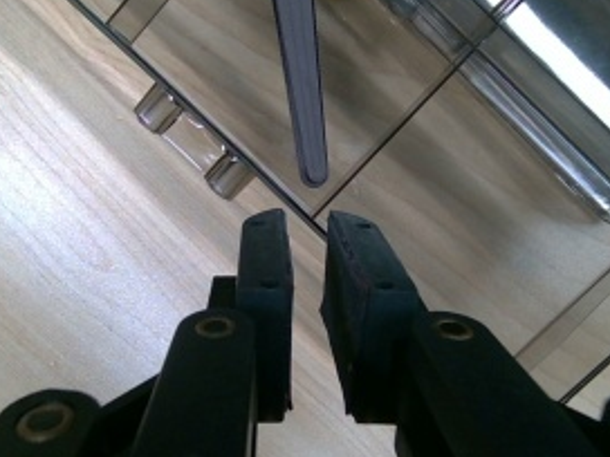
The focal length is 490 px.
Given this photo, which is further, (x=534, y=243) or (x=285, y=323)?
(x=534, y=243)

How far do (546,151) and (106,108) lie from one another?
15.5cm

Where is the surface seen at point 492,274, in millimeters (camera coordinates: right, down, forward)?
(66, 16, 179)

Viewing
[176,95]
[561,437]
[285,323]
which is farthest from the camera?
[176,95]

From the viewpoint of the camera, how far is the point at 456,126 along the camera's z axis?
176mm

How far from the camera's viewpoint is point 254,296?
2.98 inches

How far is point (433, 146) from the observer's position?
175mm

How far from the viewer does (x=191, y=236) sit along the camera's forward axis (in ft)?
0.559

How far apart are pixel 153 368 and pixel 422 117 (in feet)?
0.429

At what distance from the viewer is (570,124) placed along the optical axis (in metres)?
0.178

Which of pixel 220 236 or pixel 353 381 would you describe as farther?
pixel 220 236

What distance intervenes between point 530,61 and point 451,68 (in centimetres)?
2.7

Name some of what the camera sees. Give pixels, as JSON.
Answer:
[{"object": "grey bar", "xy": [299, 77]}]

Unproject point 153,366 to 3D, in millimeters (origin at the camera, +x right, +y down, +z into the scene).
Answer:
(-55, 50, 171)

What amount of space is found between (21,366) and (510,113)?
196 millimetres

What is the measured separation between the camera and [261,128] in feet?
0.559

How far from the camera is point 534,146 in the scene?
7.00 inches

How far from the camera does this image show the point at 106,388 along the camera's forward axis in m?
0.170
